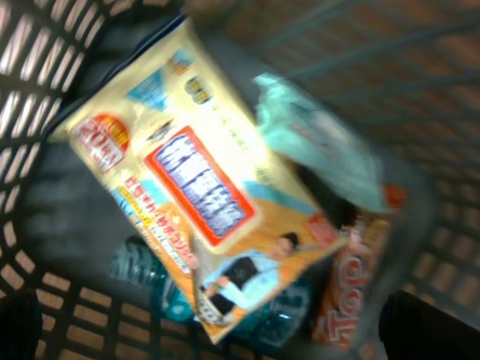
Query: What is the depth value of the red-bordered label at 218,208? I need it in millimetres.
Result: 257 millimeters
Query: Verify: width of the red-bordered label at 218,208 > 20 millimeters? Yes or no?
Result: Yes
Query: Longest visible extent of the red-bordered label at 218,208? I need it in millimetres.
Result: 80 millimeters
